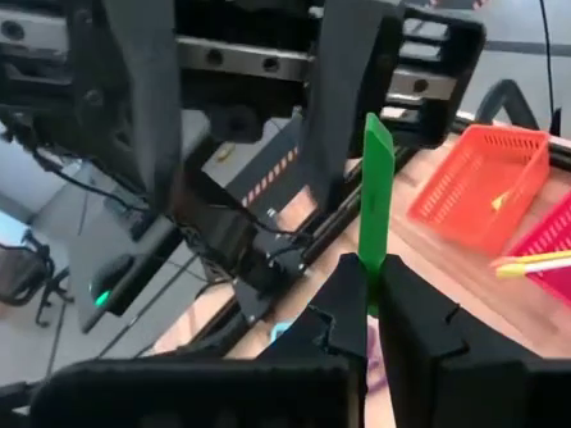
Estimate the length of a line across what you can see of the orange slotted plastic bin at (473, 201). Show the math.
Physical span ≈ 11.6 cm
Edges: (448, 156), (528, 207)
Apparent span = √((528 − 448)² + (207 − 156)²) = 95 px
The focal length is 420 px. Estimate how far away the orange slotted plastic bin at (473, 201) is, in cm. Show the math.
Distance = focal length × physical span / apparent span = 420 × 11.6 / 95 = 51.3 cm
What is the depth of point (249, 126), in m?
0.168
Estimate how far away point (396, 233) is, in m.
0.588
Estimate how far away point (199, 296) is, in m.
0.805
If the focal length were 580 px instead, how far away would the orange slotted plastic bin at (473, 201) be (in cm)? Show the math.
Distance = focal length × physical span / apparent span = 580 × 11.6 / 95 = 70.8 cm
